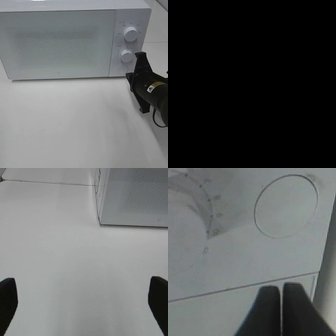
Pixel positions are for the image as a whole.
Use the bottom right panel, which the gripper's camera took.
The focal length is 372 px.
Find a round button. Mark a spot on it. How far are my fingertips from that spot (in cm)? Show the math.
Where the fingertips would meet: at (273, 312), depth ~ 12.0 cm
Round button: at (287, 205), depth ~ 18.0 cm
Ahead = object depth - fingertip depth = 18.0 - 12.0 = 6.0 cm
Right of the fingertips ~ 0.7 cm
Down from the fingertips ~ -3.6 cm
Distance = sqrt(ahead**2 + right**2 + down**2) = sqrt(6.0**2 + 0.7**2 + (-3.6)**2) = 7.0 cm
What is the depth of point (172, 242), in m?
0.149
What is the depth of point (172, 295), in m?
0.177
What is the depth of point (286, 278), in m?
0.202
